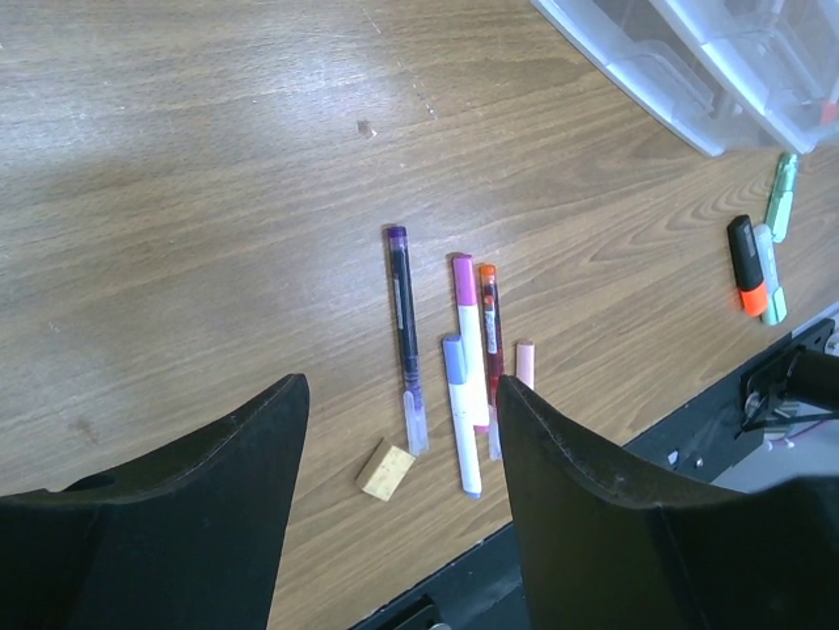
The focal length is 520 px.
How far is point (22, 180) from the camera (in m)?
0.20
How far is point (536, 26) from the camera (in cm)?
30.8
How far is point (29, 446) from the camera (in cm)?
22.1
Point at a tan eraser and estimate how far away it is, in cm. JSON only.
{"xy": [388, 465], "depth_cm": 31.1}
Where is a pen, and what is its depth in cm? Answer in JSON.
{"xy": [488, 272], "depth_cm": 32.5}
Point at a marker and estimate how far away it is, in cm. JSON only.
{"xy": [452, 344], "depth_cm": 32.1}
